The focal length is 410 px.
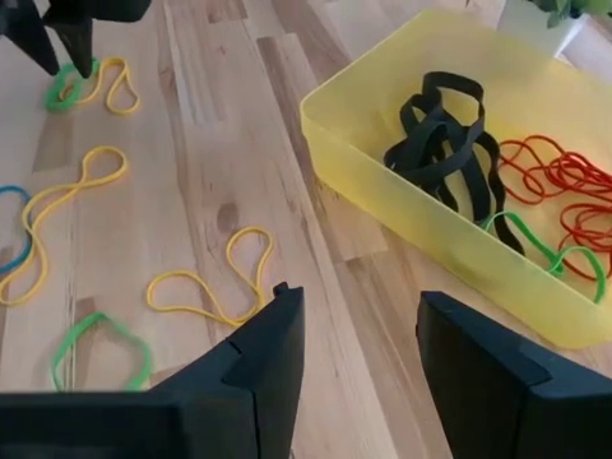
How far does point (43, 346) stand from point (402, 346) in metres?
0.231

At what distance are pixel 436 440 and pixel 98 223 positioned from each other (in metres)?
0.280

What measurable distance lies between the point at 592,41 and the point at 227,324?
488mm

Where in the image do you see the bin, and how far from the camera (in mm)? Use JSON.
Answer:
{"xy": [510, 166], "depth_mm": 345}

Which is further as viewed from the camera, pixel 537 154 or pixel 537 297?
pixel 537 154

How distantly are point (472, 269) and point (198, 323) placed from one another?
186mm

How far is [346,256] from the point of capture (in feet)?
1.002

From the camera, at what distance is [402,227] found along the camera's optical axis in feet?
0.988

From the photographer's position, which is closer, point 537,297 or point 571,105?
point 537,297

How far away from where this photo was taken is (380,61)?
346 millimetres

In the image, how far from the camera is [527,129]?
1.208 ft

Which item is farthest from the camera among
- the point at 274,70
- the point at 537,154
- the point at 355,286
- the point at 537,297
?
the point at 274,70

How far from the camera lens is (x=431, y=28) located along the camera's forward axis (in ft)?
1.205

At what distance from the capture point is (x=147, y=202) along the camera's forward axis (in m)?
0.334

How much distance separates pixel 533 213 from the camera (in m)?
0.320

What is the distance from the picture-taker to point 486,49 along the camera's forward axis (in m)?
0.373

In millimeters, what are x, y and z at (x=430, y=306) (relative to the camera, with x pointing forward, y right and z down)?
(91, 28, 17)

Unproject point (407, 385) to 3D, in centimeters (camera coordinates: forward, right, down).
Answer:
(25.6, 6.3, 9.7)
